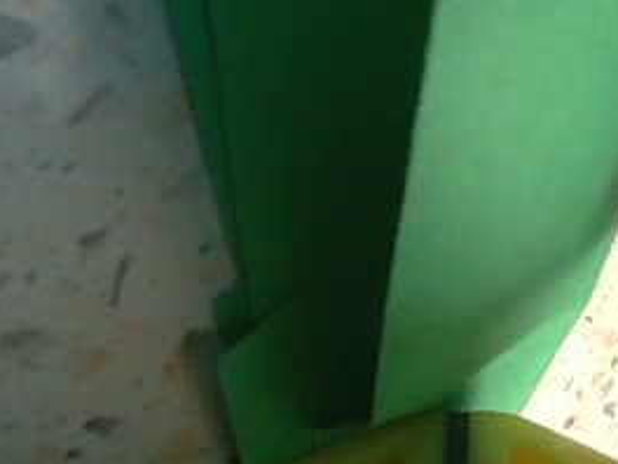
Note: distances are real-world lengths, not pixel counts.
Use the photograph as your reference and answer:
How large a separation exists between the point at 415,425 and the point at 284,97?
0.041 metres

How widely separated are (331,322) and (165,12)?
27mm

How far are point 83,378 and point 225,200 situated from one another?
0.015 m

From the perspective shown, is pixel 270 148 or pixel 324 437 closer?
pixel 270 148

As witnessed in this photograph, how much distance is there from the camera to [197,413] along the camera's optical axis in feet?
0.242

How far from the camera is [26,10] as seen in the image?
0.052 metres

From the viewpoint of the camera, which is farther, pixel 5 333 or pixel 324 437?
pixel 324 437

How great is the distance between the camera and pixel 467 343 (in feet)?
0.261

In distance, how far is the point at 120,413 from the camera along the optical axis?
2.71 inches

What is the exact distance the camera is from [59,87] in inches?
2.17

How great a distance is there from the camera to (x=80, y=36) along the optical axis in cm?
5.4

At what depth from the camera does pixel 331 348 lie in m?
0.073

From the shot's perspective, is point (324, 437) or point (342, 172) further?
point (324, 437)

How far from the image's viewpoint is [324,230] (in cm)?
6.4

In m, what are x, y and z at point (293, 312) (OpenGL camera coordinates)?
(-0.001, -0.006, -0.071)

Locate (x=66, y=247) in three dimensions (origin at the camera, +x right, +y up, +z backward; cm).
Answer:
(-1.5, -0.1, -6.0)

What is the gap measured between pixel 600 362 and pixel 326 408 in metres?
0.050

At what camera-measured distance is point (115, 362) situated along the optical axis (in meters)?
0.066

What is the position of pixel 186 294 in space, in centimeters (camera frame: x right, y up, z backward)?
(-0.9, -0.4, -6.8)

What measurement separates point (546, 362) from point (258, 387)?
0.130 feet

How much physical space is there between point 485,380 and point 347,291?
0.026 metres
